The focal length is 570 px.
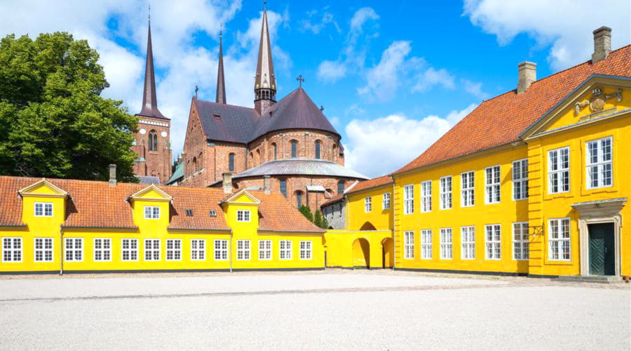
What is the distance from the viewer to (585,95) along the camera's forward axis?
23.7m

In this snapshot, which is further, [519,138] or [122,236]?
[122,236]

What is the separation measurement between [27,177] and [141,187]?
6655mm

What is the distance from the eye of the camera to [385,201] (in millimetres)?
41312

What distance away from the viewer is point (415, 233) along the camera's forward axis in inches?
1421

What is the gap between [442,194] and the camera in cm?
3347

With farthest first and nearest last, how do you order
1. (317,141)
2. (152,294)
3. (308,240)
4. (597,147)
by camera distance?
(317,141), (308,240), (597,147), (152,294)

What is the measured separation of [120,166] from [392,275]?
2174 centimetres

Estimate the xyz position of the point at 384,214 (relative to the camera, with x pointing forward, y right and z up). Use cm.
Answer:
(4131, 501, -282)

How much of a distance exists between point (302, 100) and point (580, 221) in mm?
47423

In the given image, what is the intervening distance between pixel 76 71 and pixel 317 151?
30940mm

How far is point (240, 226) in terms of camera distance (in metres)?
38.2

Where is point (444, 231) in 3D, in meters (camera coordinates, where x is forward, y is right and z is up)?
(33.25, 7.52, -3.26)

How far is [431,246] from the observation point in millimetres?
34344

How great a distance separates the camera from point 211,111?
74.1 metres

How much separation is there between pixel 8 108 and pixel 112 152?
7.07 m

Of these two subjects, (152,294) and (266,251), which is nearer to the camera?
(152,294)

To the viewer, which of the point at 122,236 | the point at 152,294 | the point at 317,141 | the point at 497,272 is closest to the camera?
the point at 152,294

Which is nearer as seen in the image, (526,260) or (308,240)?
(526,260)

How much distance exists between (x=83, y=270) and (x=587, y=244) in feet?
86.4

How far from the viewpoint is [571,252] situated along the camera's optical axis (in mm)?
23891

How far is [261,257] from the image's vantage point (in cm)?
3856

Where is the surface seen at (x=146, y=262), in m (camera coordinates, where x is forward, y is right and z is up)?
(34.75, -10.34, -5.33)
